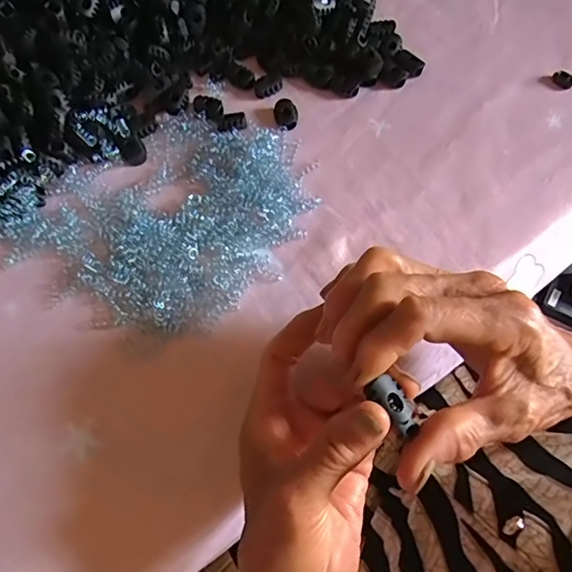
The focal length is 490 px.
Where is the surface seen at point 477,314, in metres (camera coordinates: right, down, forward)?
(0.079, 0.012, 0.203)

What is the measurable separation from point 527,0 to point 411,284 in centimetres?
33.3

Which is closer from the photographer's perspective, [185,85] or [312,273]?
[312,273]

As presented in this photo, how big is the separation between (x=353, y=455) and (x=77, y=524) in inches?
6.74

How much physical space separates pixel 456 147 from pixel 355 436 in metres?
0.236

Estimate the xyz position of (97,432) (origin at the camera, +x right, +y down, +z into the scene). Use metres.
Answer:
(-0.111, 0.087, 0.292)

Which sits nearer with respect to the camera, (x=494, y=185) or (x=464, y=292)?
(x=464, y=292)

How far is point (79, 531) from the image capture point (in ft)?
0.901

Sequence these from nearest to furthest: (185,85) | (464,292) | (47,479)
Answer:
(464,292) < (47,479) < (185,85)

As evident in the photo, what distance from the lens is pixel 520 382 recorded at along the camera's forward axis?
21.5 centimetres

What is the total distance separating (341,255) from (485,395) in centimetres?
13.9

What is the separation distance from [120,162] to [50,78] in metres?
0.081

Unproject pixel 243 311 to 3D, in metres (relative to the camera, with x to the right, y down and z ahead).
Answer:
(-0.027, 0.016, 0.314)

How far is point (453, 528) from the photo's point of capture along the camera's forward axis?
294 mm

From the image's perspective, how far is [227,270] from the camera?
0.320 metres

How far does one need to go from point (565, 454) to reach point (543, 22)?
1.068 ft

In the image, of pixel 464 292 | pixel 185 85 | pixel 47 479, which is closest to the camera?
pixel 464 292

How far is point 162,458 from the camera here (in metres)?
0.296

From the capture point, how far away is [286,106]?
14.16 inches

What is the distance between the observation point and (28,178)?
34.1 centimetres

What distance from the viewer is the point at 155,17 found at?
369 mm

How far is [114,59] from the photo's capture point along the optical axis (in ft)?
1.201
